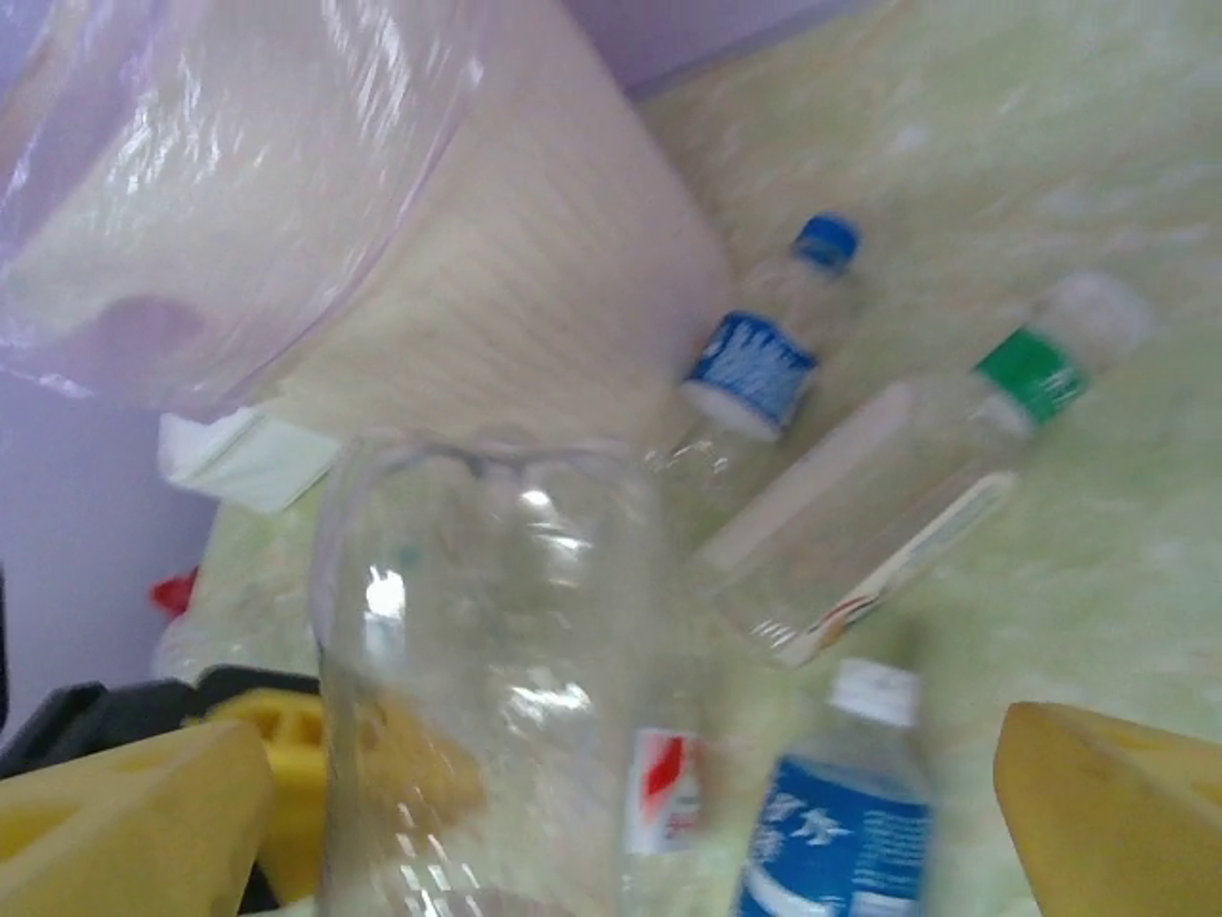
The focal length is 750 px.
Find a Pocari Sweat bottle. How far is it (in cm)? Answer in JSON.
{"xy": [842, 826], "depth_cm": 25.8}
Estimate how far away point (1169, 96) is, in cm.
34.1
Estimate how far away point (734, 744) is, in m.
0.35
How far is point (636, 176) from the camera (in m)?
0.35
